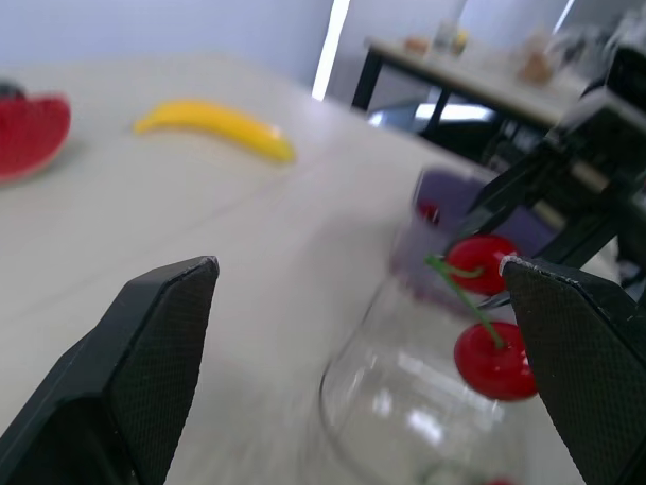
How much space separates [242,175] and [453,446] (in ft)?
1.090

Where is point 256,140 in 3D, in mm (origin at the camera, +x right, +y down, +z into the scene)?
(-82, -125, 509)

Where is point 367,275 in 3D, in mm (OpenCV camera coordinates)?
(40, 30, 379)

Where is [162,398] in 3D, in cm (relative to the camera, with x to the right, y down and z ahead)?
(-2.6, 2.6, 6.8)

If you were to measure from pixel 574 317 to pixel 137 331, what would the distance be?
0.241 ft

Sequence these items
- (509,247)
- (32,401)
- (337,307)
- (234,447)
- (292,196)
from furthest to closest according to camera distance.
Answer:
1. (292,196)
2. (337,307)
3. (234,447)
4. (509,247)
5. (32,401)

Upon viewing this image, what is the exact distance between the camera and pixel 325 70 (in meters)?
1.317

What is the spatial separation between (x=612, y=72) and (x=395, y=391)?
0.221 meters

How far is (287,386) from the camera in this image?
26.5 centimetres

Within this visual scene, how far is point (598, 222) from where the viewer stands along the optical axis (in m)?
0.186

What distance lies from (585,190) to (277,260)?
240 millimetres

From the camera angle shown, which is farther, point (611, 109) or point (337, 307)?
point (337, 307)

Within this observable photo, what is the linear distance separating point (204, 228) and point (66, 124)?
163mm

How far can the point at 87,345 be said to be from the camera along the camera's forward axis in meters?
0.061

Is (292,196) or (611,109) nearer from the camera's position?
(611,109)

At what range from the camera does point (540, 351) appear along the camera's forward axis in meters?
0.087

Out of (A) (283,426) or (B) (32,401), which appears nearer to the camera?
(B) (32,401)

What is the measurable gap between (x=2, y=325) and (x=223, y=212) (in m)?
0.195

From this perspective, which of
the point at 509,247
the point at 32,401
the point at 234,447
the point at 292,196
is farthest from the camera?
the point at 292,196

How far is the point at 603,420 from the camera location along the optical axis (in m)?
0.067

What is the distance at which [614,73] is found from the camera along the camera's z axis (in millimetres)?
181

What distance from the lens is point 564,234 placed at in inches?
7.54

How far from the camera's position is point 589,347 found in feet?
0.230
